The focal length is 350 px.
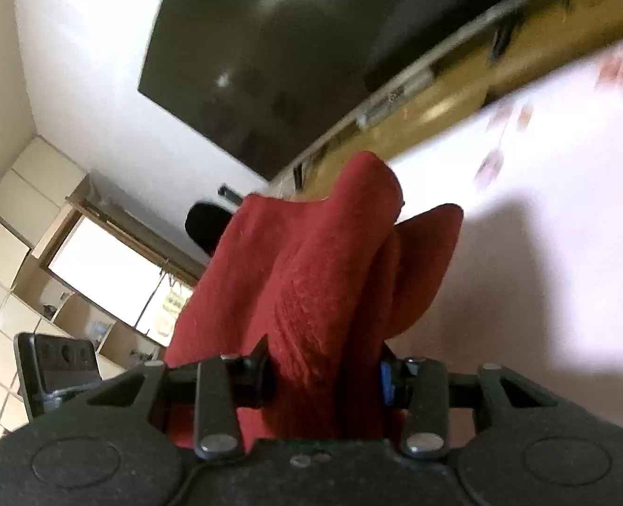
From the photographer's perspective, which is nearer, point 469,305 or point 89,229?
point 469,305

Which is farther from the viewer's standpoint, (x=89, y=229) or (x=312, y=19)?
(x=89, y=229)

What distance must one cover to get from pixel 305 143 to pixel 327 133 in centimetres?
10.1

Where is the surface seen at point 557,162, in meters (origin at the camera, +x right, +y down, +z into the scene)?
(0.193, -0.073, 0.221)

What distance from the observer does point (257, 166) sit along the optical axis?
51.92 inches

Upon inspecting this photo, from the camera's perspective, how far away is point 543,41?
45.7 cm

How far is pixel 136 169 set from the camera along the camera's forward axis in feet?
7.411

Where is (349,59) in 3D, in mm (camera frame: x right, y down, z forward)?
(93, -494, 797)

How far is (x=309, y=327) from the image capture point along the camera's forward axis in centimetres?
10.8

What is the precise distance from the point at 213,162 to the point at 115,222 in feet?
5.638

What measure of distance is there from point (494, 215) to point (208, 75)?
1.020 meters

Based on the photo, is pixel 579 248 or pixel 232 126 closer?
pixel 579 248

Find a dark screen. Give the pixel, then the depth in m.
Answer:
(309, 46), 0.798 m

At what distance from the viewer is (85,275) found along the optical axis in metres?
2.871

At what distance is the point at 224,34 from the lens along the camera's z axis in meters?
0.831

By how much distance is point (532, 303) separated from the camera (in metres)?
0.187

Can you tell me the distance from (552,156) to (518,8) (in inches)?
24.28

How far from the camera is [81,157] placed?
2.447 meters
